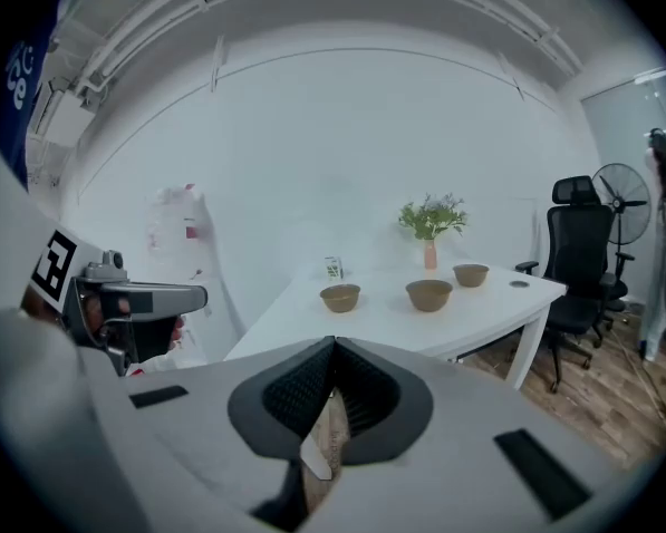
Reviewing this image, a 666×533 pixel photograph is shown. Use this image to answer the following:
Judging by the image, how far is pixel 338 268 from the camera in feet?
2.400

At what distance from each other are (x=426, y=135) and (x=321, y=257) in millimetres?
884

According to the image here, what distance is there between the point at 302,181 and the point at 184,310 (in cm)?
78.0

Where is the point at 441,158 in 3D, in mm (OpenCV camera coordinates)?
(590, -583, 720)

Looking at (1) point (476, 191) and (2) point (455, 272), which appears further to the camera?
(1) point (476, 191)

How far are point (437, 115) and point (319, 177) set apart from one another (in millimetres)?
808

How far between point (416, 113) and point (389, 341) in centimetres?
112.1

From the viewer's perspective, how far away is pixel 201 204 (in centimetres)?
78.9

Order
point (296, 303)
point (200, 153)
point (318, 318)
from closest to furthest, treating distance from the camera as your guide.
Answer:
point (318, 318)
point (296, 303)
point (200, 153)

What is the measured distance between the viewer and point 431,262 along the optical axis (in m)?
0.683

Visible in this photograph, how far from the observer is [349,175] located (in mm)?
756

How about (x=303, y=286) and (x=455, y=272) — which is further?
(x=303, y=286)

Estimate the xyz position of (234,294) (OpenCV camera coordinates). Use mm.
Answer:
(-561, 166, 887)

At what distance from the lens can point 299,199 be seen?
0.783m

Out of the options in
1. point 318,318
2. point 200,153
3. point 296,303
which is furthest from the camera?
point 200,153

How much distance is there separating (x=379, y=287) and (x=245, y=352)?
46.2 centimetres

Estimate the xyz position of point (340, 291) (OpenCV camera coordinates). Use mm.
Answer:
(24, 77, 509)

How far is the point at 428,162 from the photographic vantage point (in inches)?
28.66

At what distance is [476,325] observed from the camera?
271mm

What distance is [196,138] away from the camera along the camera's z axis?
27.75 inches

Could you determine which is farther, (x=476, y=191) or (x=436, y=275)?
(x=476, y=191)

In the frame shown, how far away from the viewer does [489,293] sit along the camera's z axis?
36.6 cm

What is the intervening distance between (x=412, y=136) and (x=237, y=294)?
130.2 centimetres
